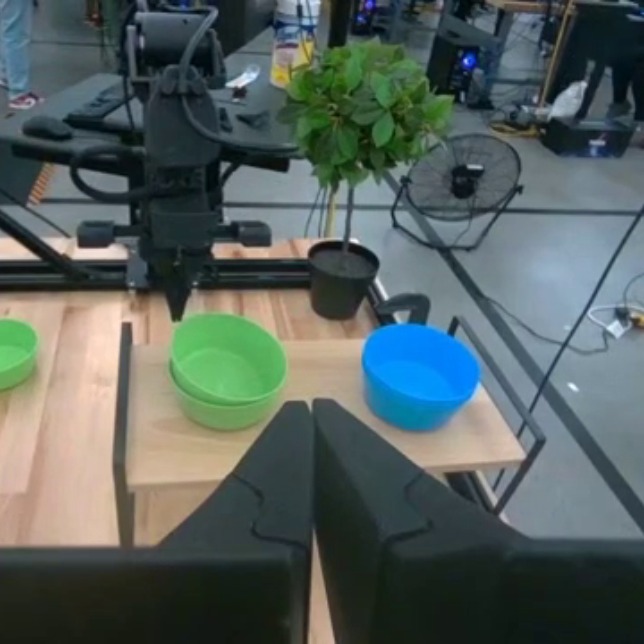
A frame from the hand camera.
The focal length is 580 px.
Q1. Locate a blue mini bowl and estimate the distance from the camera (cm). If something is missing from the image, reply 'N/A'.
A1. (419, 372), 62.7 cm

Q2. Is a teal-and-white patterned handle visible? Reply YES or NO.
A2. NO

